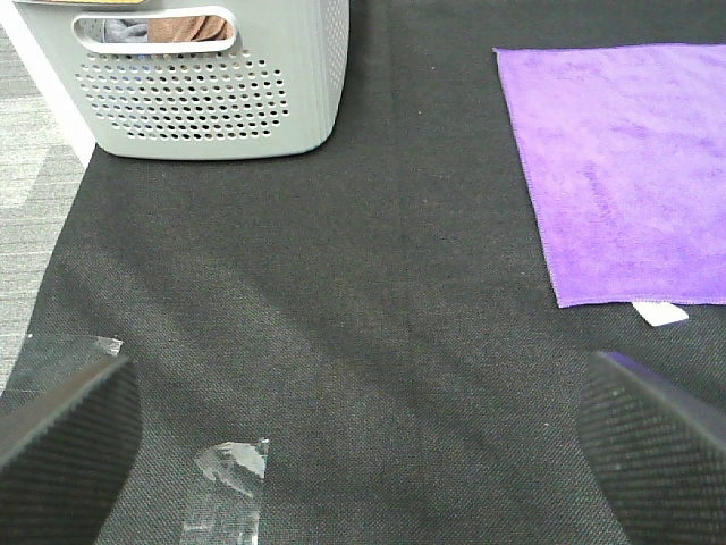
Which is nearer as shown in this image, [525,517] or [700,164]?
[525,517]

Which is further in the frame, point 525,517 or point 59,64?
point 59,64

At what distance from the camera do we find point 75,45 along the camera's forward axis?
420 millimetres

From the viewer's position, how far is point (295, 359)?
1.295ft

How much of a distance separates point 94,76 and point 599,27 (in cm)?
52.4

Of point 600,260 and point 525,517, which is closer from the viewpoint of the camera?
point 525,517

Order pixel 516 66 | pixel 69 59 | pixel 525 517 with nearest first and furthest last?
1. pixel 525 517
2. pixel 69 59
3. pixel 516 66

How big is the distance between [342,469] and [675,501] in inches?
11.00

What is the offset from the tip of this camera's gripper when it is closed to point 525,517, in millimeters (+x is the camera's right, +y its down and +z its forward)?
(95, 123, 204)

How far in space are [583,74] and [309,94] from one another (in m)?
0.300

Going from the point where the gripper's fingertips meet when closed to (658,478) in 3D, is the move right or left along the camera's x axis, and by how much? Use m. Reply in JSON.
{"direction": "right", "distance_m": 0.050}

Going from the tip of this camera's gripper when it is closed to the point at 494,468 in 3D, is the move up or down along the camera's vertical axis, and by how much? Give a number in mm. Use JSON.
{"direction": "down", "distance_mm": 102}

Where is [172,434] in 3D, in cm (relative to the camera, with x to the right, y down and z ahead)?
(-12.2, 12.1, 36.5)

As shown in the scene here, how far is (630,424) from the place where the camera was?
10.3 centimetres

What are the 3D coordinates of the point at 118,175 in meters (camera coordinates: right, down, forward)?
(-0.225, -0.067, 0.523)

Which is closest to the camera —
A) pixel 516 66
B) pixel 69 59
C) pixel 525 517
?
pixel 525 517

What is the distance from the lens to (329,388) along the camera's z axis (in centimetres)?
37.9

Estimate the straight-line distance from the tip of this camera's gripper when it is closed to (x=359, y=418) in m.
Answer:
0.257

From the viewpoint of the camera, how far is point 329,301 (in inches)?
16.70

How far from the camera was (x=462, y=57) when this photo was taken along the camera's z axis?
61.4 centimetres

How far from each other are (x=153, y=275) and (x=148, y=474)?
0.157 m

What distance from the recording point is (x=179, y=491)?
1.126 feet

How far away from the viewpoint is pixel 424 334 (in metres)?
0.402

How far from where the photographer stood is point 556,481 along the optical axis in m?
0.336

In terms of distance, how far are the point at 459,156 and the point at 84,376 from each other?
450 millimetres

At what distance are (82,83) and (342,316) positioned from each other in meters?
0.276

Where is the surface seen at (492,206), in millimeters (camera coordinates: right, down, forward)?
(112, -35, 478)
